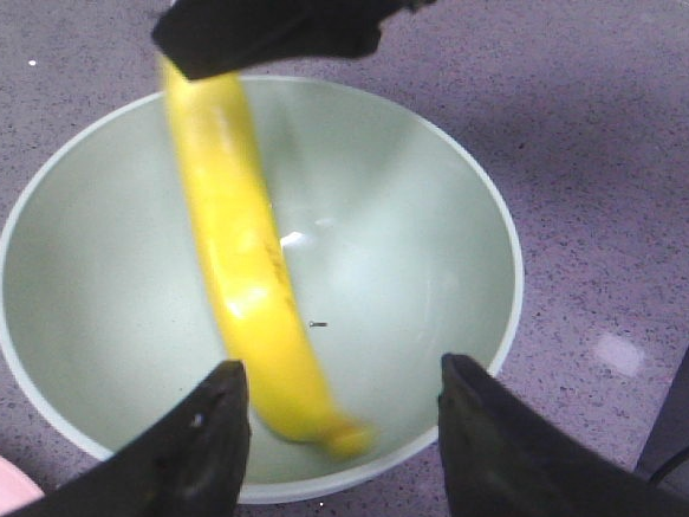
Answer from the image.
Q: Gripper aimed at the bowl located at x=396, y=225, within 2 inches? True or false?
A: true
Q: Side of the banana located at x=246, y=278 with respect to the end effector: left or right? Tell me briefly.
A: That's left.
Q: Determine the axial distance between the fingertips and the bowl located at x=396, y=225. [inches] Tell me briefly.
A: 7.8 inches from the fingertips.
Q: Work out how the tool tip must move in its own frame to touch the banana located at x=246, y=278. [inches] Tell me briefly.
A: Go 1.7 inches left, 1.1 inches down and 5.9 inches forward.
